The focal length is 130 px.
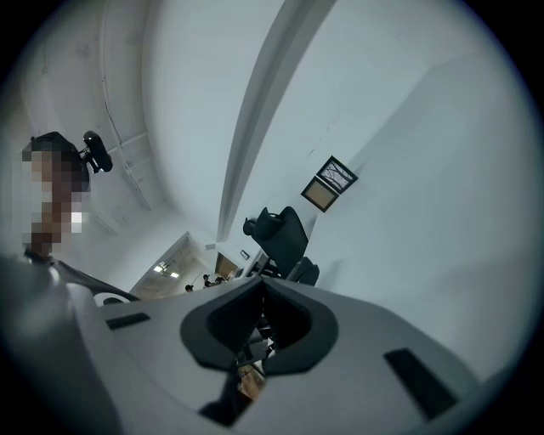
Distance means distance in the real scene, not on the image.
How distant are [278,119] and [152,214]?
2.86 m

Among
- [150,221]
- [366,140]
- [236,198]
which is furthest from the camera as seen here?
[150,221]

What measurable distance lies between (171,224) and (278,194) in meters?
2.32

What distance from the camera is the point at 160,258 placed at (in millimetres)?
1837

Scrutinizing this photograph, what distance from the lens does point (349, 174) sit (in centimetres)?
48.9

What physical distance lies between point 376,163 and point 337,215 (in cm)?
24.7

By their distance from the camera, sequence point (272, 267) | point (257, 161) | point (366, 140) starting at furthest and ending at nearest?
point (272, 267) > point (257, 161) > point (366, 140)

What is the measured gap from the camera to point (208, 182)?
118.9cm

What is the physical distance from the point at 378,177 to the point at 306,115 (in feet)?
1.79

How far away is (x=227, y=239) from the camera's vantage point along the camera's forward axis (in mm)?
2305

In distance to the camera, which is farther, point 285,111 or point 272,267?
point 272,267

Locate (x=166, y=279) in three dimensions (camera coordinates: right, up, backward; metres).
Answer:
(-3.964, -2.365, -3.787)

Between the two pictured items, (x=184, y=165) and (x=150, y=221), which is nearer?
(x=184, y=165)

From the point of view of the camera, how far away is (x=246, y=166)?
3.377 ft

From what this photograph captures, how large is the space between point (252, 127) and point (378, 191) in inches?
33.10

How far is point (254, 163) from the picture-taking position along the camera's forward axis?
3.203 feet

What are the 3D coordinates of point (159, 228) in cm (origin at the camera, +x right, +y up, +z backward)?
(-215.7, -22.0, -202.6)

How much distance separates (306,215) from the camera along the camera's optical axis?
3.493ft

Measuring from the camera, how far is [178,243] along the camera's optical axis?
215.3 cm

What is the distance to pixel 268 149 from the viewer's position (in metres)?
0.85

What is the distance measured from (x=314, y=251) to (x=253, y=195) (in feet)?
2.95

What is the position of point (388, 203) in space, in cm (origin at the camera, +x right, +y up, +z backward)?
(27.3, 3.1, -23.7)

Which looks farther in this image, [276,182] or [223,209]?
[223,209]
